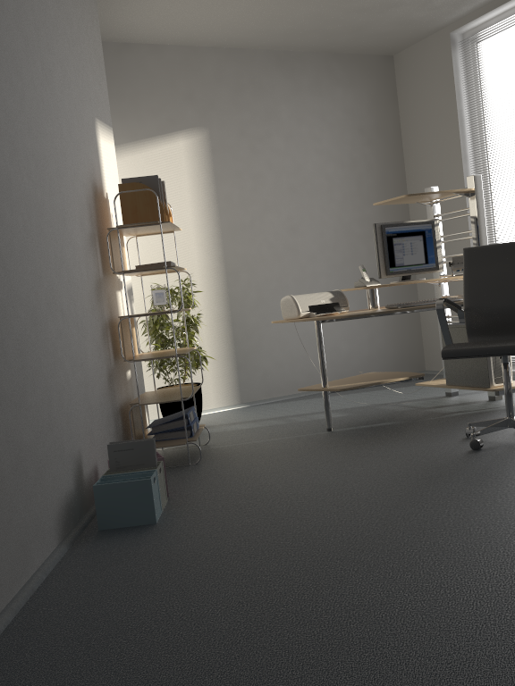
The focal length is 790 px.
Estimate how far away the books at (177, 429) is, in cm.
476.2
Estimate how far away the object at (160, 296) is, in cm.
471.8
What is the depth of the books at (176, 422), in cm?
475.9
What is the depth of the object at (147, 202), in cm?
462.8
